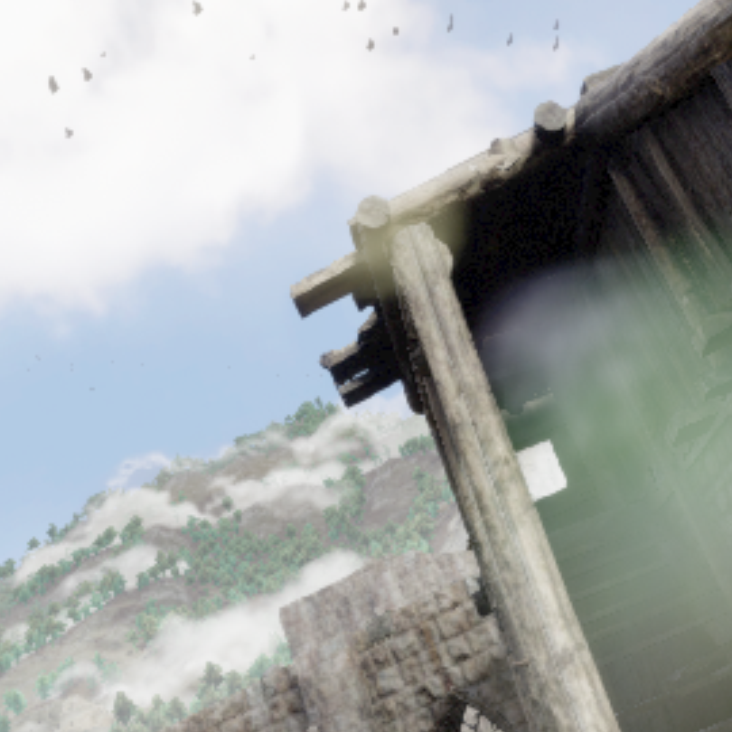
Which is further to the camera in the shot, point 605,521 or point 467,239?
point 605,521

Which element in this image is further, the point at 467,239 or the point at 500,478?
the point at 467,239

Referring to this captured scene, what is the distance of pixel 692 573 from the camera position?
945 cm

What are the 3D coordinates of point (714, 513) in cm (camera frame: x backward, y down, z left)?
(-827, 142, -343)

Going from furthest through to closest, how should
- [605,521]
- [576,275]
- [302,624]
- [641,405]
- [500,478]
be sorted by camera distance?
[302,624] → [605,521] → [576,275] → [641,405] → [500,478]

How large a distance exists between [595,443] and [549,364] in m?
1.25

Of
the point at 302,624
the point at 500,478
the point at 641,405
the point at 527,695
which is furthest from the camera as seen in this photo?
the point at 302,624

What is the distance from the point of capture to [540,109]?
764 centimetres

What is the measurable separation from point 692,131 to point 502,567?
11.3ft

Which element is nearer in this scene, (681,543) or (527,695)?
(527,695)

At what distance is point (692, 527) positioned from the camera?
8.63 metres

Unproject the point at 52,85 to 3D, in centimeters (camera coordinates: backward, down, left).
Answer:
(-7309, -2340, 2526)

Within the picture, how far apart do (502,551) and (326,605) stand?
3756 cm

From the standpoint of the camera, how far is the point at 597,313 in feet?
31.2

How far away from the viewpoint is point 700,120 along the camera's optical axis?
224 inches

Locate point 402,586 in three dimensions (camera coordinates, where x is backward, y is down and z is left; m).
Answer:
(-40.69, 9.86, -1.96)

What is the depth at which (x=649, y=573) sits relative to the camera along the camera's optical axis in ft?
32.5

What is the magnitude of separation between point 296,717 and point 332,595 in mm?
23688

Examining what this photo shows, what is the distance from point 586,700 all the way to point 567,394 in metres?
6.04

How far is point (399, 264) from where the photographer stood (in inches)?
300

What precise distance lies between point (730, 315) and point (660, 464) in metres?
4.84

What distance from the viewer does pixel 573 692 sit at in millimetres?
5926

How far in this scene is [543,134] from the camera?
7641mm
